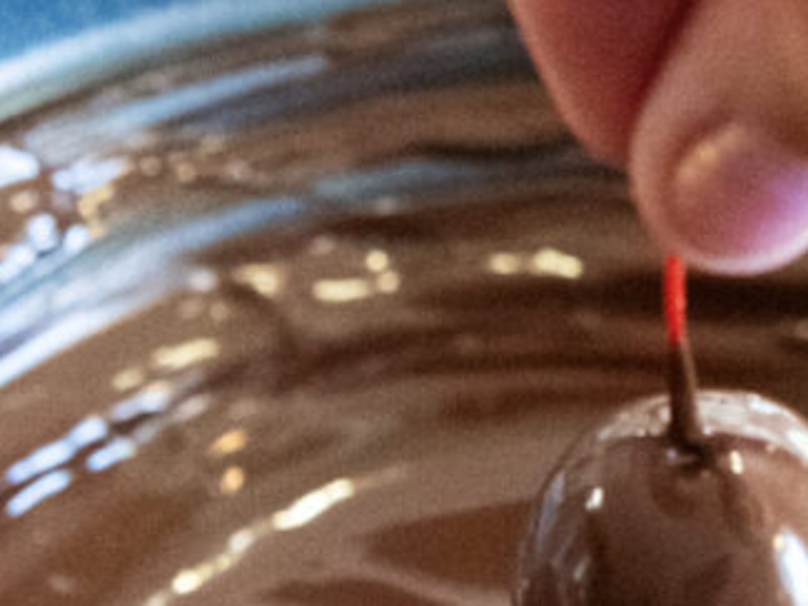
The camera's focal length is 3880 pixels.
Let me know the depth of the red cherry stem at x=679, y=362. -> Around 10.9 inches.
